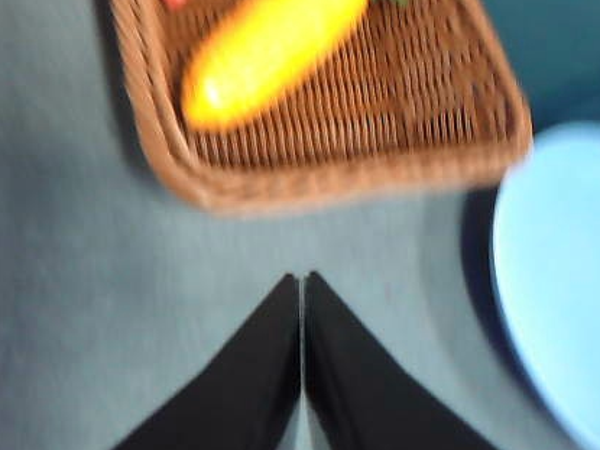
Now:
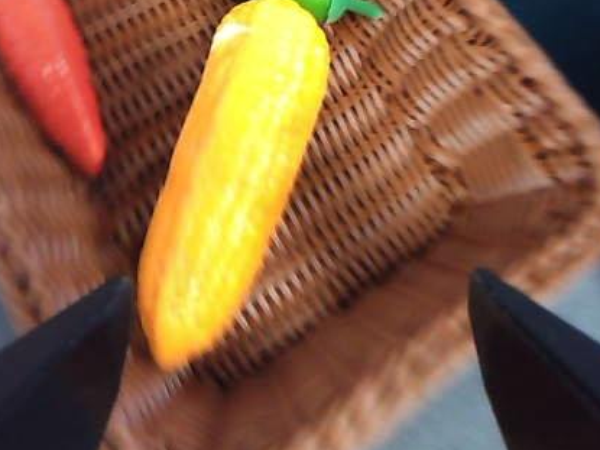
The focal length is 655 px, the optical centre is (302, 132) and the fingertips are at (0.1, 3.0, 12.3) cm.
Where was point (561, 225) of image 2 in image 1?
[486, 140]
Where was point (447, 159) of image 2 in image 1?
[410, 110]
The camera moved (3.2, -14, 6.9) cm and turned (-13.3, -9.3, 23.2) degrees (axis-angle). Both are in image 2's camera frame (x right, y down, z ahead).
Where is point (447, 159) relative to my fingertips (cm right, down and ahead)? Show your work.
In image 1: (410, 110)
Lens distortion: small
Corrected for the turn = (410, 110) rotated by (13.3, 9.3, -23.2) degrees = (477, -114)
Shift in y = -114 - 159 = -273 px
Pixels from centre = -114 - 132 = -246 px
Depth = (focal length · move down - pixels from centre · move ahead) / shift = (655 · (-14) - (-246) · 6.9) / (-273) = (-9170 - (-1697.4)) / (-273) = -7472.6 / (-273) = 27.4 cm
Right of the camera = (x - centre x) · depth / focal length = (447 - 302) · 27.4 / 655 = 6.1 cm
Down from the camera = (y - centre y) · depth / focal length = (159 - 132) · 27.4 / 655 = 1.1 cm
From the fingertips = (right, down, depth) - fingertips = (6.1, 1.1, 27.4) - (0.1, 3.0, 12.3) = (6.0, -1.9, 15.1) cm
Is that point where the fingertips would close? no
